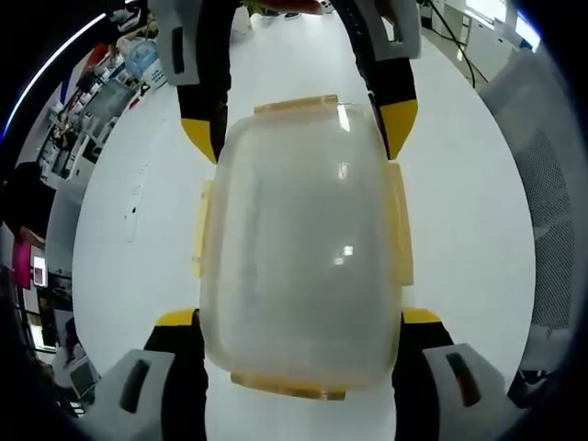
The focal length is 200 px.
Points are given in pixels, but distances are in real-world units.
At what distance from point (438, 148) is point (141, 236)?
0.403 meters

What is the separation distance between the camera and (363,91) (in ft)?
0.658

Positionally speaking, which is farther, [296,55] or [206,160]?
[296,55]

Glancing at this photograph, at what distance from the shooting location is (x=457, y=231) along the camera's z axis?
0.440ft

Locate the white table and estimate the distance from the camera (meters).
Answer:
[459, 211], 0.138 meters

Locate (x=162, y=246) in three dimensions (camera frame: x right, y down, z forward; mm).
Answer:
(-172, 33, 202)

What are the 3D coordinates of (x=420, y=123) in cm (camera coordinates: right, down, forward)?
(14.1, -11.2, 17.1)

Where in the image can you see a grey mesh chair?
(551, 202)

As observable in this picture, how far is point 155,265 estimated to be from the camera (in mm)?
197

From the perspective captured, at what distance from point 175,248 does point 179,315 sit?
0.143 meters

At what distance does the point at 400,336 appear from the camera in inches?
2.76

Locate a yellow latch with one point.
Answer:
[399,226]

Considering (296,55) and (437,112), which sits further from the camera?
(296,55)

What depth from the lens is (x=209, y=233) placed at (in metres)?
0.119

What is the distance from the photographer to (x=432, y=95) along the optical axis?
7.04 inches

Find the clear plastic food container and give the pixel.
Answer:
[299,240]

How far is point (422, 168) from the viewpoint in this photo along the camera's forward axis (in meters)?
0.158

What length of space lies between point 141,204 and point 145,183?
0.126 ft

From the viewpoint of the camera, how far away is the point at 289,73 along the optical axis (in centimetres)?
24.2

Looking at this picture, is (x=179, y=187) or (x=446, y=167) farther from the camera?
(x=179, y=187)

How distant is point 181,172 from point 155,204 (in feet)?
0.205
